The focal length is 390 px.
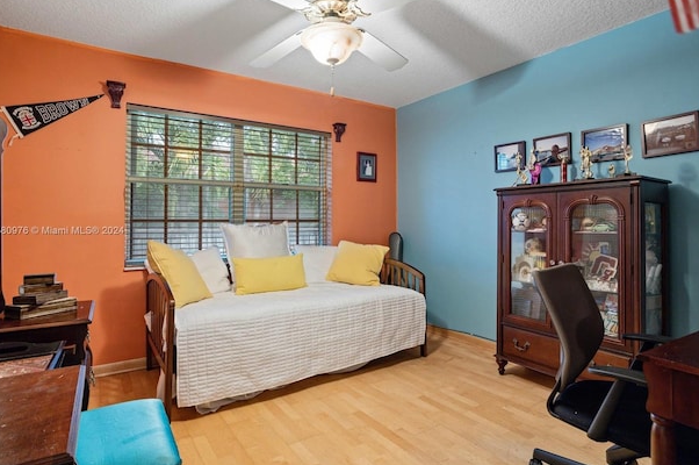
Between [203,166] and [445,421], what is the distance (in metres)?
2.67

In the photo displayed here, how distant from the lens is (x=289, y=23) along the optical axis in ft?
8.17

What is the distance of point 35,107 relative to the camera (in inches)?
104

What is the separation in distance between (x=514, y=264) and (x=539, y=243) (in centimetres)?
24

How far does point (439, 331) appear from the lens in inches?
157

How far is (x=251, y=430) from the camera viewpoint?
213cm

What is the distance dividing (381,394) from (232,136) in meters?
2.46

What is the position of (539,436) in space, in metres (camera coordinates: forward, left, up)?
(2.06, -1.00, -1.07)

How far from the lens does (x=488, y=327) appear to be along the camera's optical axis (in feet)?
11.5

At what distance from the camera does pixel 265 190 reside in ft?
12.0

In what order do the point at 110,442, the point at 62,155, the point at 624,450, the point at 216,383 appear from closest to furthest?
the point at 110,442 → the point at 624,450 → the point at 216,383 → the point at 62,155

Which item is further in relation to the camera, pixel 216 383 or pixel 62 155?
pixel 62 155

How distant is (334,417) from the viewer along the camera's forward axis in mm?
2272

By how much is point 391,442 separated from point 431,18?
8.12 feet

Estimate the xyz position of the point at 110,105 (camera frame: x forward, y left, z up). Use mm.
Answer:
(2891, 1783, 950)

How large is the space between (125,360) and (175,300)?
0.95m

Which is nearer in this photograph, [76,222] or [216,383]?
[216,383]

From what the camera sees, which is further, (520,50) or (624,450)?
(520,50)

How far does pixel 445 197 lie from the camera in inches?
154

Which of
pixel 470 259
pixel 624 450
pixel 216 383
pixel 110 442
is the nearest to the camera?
pixel 110 442

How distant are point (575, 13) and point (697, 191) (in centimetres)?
130

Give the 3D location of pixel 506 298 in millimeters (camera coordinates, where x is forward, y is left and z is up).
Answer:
(2946, -1189, -496)

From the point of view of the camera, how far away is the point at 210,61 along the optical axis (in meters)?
3.08
